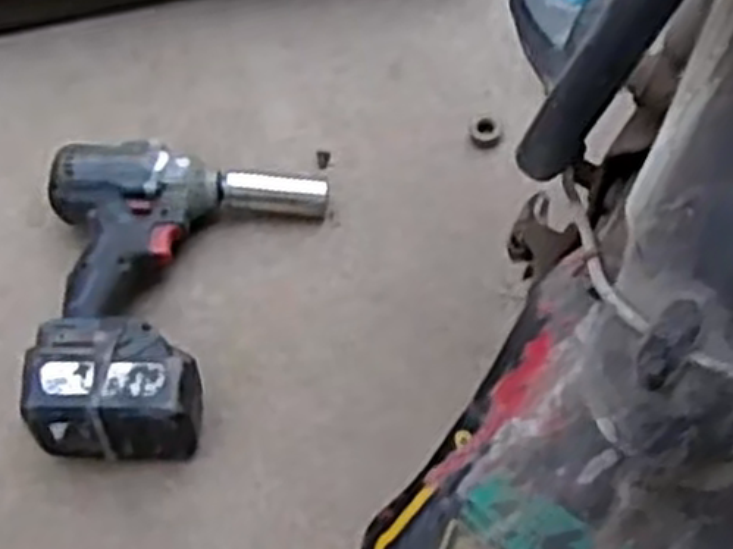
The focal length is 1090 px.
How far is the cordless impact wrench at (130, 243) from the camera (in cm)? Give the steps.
Opposite edges: (150, 143), (150, 464)
Actual size across the line of sight: about 22.9 cm
Size in pixels = 464 - 143 = 321 px
Depth = focal length * actual size / size in pixels = 1090 * 22.9 / 321 = 77.8 cm
